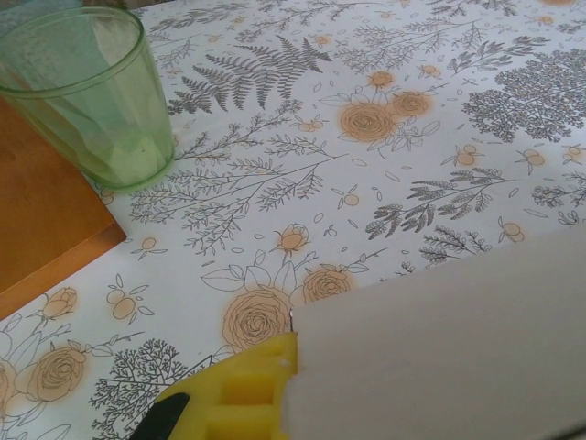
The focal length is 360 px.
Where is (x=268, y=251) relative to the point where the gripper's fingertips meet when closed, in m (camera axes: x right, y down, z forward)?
(-0.018, -0.016, 0.123)

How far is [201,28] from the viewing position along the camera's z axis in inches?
14.43

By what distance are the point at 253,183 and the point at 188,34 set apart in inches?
8.52

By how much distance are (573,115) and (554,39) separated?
10.6 cm

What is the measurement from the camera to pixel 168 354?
0.608 ft

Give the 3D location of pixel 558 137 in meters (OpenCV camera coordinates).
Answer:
(0.192, -0.060, 0.258)

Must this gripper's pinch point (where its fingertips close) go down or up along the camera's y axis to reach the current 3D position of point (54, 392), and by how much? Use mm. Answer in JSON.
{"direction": "down", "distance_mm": 52}

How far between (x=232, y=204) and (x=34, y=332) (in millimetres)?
132

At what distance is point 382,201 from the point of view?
0.234 meters

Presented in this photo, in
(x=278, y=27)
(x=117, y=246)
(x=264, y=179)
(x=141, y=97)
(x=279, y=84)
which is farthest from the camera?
(x=278, y=27)

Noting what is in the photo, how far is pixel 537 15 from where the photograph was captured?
352mm

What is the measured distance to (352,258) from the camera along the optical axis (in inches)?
8.33

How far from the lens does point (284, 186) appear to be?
0.801 feet

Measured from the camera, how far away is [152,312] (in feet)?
0.652

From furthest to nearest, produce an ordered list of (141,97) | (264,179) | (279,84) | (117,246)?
(279,84)
(264,179)
(117,246)
(141,97)

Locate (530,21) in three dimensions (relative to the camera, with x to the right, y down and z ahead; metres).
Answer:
(0.230, -0.195, 0.346)

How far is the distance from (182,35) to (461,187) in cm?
30.7

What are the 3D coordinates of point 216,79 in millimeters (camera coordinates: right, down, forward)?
(-71, -126, 316)

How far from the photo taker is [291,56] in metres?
0.331

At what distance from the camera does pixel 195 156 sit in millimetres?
265

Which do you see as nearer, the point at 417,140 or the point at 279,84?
the point at 417,140

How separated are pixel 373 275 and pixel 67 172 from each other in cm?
20.9

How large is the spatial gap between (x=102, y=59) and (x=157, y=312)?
169mm

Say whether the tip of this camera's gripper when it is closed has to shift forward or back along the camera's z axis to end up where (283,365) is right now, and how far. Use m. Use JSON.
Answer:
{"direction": "back", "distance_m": 0.020}

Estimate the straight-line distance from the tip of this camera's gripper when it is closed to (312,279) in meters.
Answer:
0.112

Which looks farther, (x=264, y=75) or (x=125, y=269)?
(x=264, y=75)

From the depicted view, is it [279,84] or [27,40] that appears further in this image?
[279,84]
